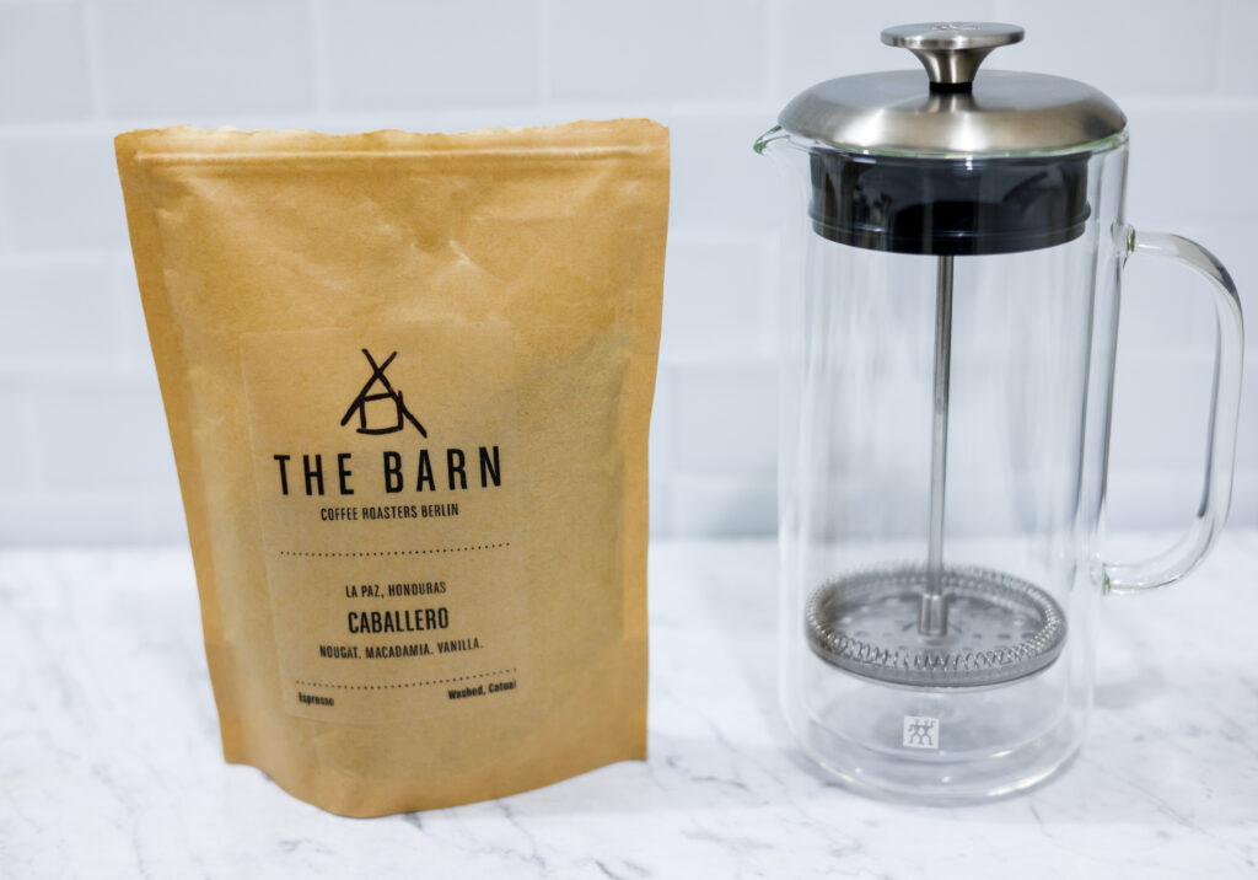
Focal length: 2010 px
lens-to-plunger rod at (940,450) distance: 59.9 cm.
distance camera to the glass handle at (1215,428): 59.0 cm.
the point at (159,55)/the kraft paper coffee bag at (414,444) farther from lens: The point at (159,55).
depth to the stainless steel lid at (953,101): 53.5 cm.
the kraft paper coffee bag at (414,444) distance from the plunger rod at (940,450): 15.9 cm.
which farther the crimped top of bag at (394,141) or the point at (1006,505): The point at (1006,505).
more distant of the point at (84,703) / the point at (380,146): The point at (84,703).
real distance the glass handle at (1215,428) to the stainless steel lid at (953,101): 13.4 cm.
